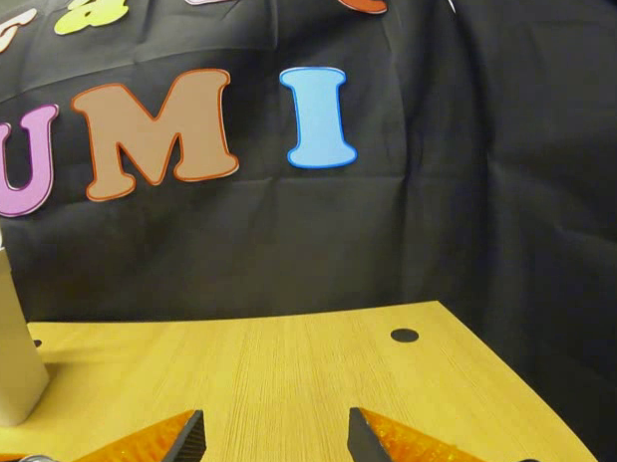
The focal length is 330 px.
What is the depth value of point (260, 265)? No need to be exact. Say it as you would aloud.
Six hundred eighty-eight millimetres.
Camera-to-point (155, 78) range? No need to be exact. Say it as you would aloud.
Five hundred ninety-three millimetres.
What's the distance from my viewpoint to point (77, 324)? No need to be exact. Say it as you would aloud.
Five hundred ninety-six millimetres.
Need the farther of point (156, 116) and point (209, 402) from the camera.
Point (156, 116).
Say how far point (88, 308) is from point (155, 78). No need to be exact. Say it as you would aloud.
Six hundred twenty-one millimetres.
Distance between point (260, 265) and point (77, 324) please
No need to be exact. Say it as you would aloud.
Four hundred sixty-six millimetres.
If I'm looking through this camera, how far away is point (524, 310)? No need to be exact. Say it as you would aloud.
Six hundred fifty millimetres.
Point (88, 308) is how far from the camera? No need to be exact. Say it as you would aloud.
Six hundred thirty millimetres.
